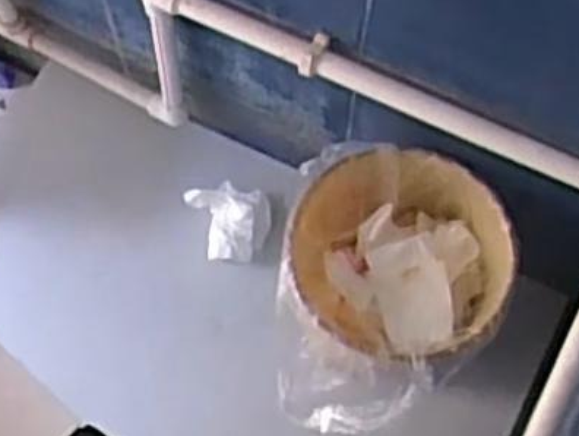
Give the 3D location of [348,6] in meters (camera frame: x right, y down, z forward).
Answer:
(0.056, -0.200, 0.948)

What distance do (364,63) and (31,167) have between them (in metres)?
0.590

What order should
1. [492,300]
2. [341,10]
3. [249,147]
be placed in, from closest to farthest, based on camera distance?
1. [341,10]
2. [492,300]
3. [249,147]

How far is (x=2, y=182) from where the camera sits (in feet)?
4.622

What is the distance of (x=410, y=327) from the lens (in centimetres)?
116.4

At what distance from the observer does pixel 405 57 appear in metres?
0.994

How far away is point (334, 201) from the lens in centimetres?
117.0

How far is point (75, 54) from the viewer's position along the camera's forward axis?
4.349 ft

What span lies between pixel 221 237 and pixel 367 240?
0.785 feet

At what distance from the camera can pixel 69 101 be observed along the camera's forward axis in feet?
4.554

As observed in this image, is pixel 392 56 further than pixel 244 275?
No

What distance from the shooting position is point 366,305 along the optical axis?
3.749 ft

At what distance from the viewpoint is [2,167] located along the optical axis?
1413 mm

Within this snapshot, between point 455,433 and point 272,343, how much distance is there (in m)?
0.291

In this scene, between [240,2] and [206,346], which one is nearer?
[240,2]

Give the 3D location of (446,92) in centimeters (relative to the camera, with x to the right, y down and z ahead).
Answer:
(15.6, -12.5, 100.5)

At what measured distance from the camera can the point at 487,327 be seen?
104.0cm

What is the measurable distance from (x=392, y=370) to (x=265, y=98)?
0.369m

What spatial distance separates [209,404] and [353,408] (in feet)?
0.956

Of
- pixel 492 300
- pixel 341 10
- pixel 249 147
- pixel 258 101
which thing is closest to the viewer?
pixel 341 10

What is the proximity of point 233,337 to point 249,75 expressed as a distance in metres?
0.355

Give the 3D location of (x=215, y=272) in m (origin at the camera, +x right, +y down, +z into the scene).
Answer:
(-0.098, 0.073, 1.316)

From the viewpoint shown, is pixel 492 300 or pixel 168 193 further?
pixel 168 193
